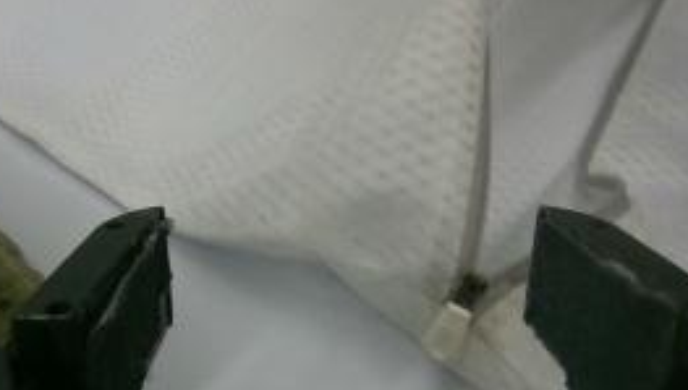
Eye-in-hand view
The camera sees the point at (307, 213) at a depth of 20.2 centimetres.
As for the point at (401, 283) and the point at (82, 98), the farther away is the point at (82, 98).
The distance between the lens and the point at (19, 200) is 25.5 centimetres.
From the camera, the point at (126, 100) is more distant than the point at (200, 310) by 7.5 centimetres.
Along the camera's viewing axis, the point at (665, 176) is 24.9 centimetres out.
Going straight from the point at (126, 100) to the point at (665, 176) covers 25.8 centimetres.
